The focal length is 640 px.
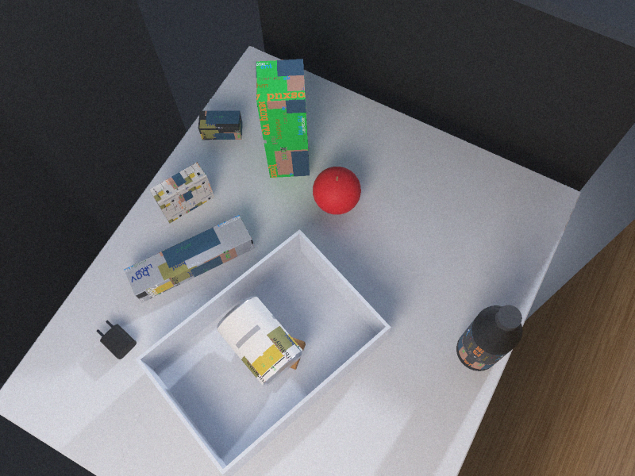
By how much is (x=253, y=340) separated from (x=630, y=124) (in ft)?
2.12

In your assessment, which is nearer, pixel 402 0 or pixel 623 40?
pixel 623 40

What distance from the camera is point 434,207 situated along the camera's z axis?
1.05 m

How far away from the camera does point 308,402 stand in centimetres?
88.6

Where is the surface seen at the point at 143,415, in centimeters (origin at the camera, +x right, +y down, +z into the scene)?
(-25.5, 25.9, 93.3)

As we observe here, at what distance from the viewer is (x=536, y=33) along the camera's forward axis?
903 mm

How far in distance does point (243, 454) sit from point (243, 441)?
3.00 inches

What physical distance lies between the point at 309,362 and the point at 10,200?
67.4 centimetres

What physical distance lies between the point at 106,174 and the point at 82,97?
245 mm

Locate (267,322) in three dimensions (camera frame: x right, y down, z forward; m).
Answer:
(-0.070, 0.117, 0.884)

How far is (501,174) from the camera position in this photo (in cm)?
107.5

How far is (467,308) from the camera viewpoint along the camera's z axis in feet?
3.24

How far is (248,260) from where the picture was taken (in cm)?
102.3

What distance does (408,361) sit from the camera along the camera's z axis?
0.96m

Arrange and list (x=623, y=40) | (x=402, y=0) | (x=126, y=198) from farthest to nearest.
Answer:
1. (x=126, y=198)
2. (x=402, y=0)
3. (x=623, y=40)

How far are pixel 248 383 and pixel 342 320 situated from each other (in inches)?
6.73

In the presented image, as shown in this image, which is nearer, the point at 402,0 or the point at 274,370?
the point at 274,370

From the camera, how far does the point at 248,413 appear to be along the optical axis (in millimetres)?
928

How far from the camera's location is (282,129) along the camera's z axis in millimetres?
943

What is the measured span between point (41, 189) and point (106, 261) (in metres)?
0.35

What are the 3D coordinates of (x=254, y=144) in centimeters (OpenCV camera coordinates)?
(-10.9, -16.2, 110.6)

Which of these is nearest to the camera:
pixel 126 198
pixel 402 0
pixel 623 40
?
pixel 623 40
